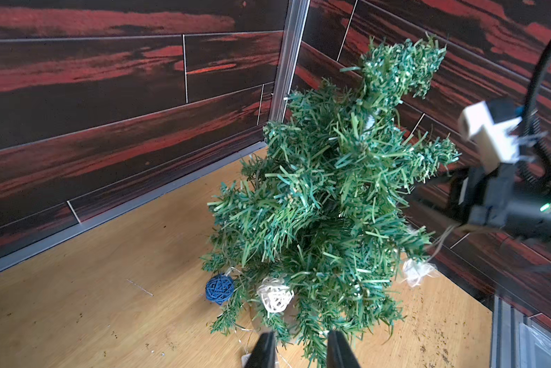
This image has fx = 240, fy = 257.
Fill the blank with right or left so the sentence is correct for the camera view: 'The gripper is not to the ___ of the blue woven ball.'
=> left
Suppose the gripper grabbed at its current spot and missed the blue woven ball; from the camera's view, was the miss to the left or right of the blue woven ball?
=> right
